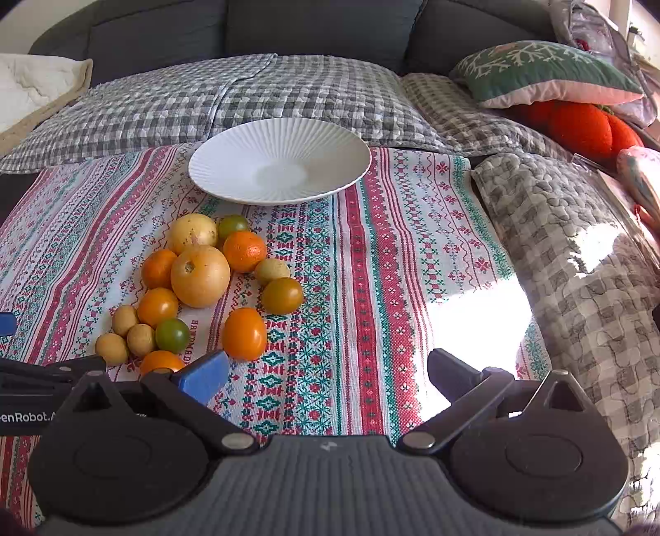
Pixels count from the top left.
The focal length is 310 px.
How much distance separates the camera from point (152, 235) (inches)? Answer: Somewhere near 11.2 in.
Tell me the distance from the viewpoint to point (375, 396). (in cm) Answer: About 19.7 cm.
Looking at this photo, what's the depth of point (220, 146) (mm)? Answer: Estimated at 351 mm.
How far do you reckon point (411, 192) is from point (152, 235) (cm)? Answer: It comes to 29.6 cm.
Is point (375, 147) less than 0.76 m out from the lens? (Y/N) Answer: Y
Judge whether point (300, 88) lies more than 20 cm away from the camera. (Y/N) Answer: Y
